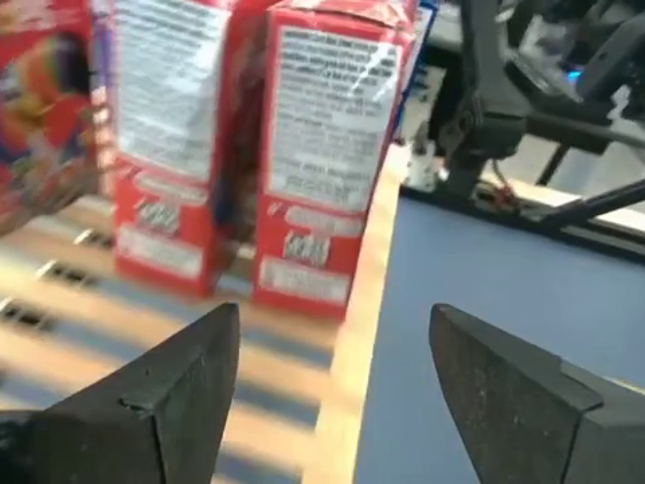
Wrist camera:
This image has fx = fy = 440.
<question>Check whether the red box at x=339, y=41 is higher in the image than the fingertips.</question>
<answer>Yes</answer>
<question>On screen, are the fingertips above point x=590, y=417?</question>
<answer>Yes</answer>
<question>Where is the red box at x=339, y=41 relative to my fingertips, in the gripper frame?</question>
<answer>Right 0.002 m; up 0.068 m; forward 0.038 m</answer>
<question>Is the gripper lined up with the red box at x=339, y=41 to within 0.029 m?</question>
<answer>No</answer>
